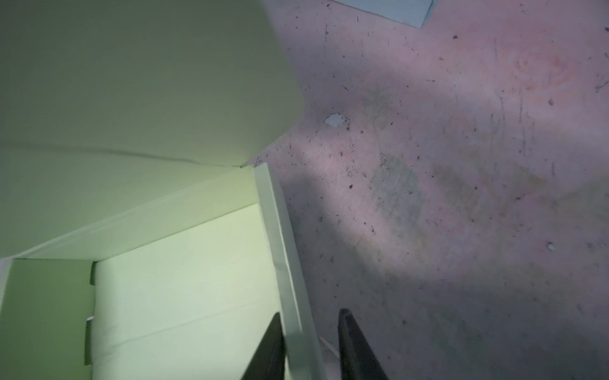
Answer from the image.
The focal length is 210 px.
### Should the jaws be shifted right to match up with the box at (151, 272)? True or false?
False.

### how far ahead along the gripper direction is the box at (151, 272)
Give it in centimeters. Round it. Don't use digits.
Five centimetres.

